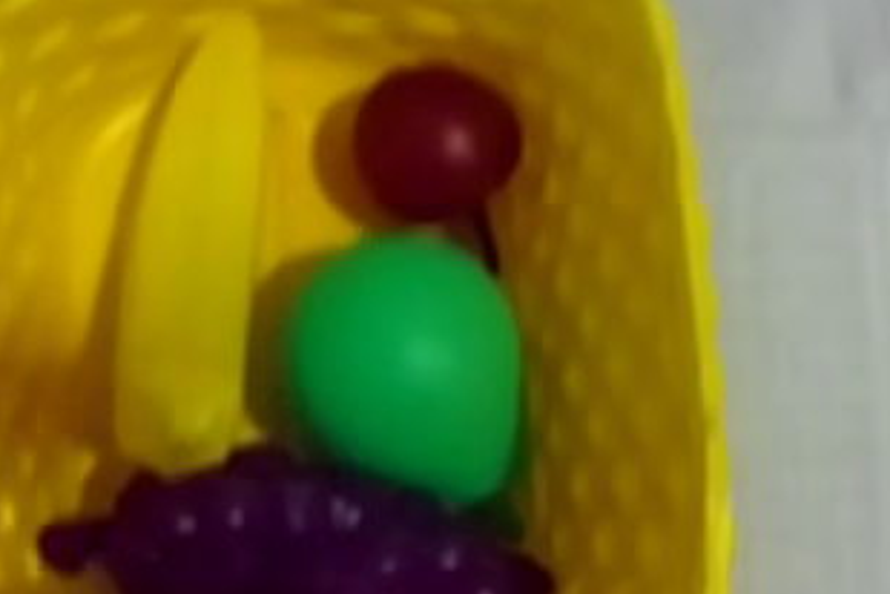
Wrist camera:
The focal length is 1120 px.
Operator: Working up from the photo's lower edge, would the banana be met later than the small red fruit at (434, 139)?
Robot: no
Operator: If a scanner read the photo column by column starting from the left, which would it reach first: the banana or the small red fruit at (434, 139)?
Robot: the banana
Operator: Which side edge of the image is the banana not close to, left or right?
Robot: right
